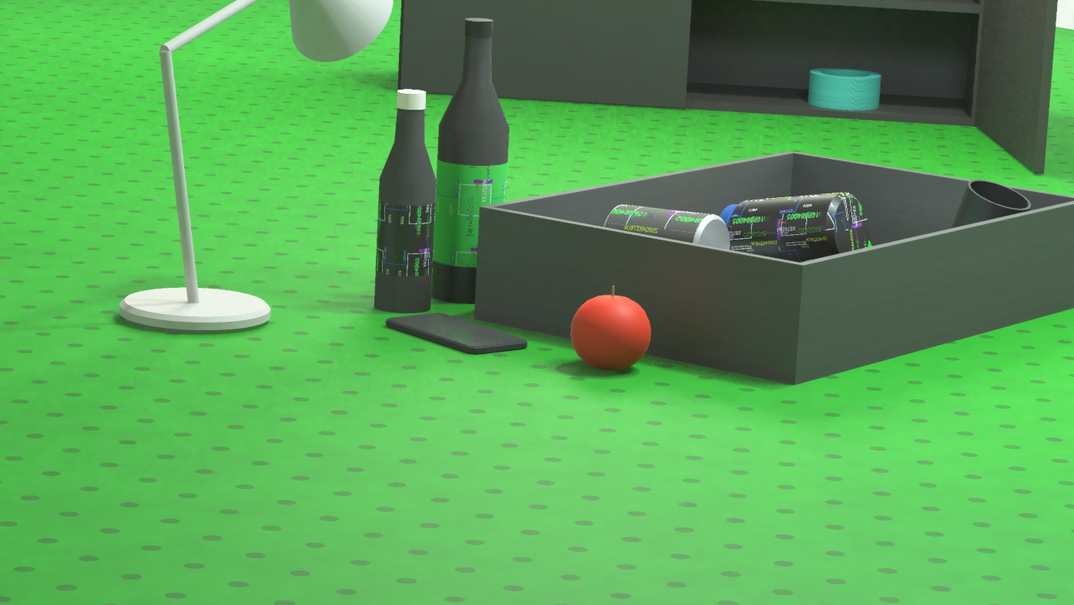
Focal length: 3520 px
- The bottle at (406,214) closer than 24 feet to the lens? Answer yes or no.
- yes
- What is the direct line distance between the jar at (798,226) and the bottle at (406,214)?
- ~1.3 feet
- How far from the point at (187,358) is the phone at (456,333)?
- ~1.0 feet
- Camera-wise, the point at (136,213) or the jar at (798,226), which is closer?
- the jar at (798,226)
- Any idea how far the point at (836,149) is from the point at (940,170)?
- ~0.6 feet
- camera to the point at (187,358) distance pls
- ~11.3 feet
